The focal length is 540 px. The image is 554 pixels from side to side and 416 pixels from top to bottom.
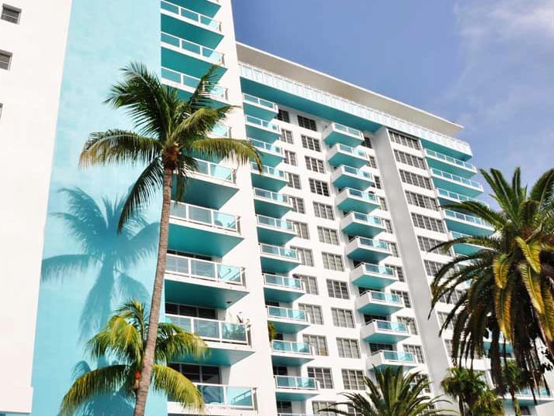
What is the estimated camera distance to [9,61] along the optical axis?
25.7m

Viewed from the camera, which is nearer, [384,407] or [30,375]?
[30,375]

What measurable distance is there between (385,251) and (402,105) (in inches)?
952

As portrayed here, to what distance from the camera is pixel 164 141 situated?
23109 millimetres

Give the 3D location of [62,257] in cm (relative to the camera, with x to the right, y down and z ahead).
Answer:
(-983, 228, 2424)

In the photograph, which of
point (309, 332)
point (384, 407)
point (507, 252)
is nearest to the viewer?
point (507, 252)

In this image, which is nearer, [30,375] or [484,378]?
[30,375]

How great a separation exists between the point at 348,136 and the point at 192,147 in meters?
40.1

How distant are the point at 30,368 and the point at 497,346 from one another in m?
18.3

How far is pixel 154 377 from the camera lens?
2003cm

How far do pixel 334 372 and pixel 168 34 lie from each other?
30322 mm

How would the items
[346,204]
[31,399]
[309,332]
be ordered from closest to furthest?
1. [31,399]
2. [309,332]
3. [346,204]

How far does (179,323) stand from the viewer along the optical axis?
2668cm

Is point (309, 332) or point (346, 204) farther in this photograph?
point (346, 204)

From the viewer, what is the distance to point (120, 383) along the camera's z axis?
818 inches

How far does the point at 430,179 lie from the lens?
6650 centimetres

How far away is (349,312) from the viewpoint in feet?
168

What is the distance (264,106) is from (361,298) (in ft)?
67.6

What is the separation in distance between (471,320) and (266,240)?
25854 millimetres

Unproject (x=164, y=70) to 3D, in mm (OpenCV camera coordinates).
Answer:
(-7576, -9277, 36249)

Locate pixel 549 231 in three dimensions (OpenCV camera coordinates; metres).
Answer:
(10.86, 0.94, 22.48)

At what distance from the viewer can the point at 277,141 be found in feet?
184

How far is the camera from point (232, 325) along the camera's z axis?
93.5ft
